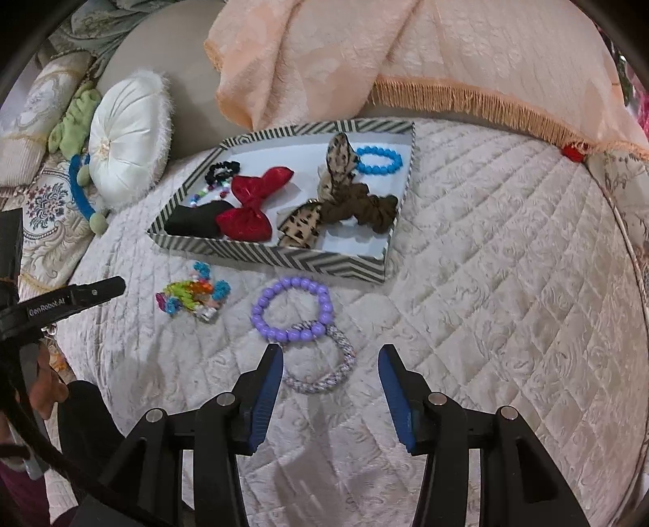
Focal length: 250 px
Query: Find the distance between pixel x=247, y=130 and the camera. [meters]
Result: 0.47 m
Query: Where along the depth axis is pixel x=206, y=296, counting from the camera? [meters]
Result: 0.23 m
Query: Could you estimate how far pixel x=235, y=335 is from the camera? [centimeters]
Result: 21 cm
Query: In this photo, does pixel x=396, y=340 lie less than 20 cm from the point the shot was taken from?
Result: yes
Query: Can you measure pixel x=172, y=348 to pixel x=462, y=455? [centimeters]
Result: 26 cm
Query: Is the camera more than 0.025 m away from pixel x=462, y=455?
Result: yes
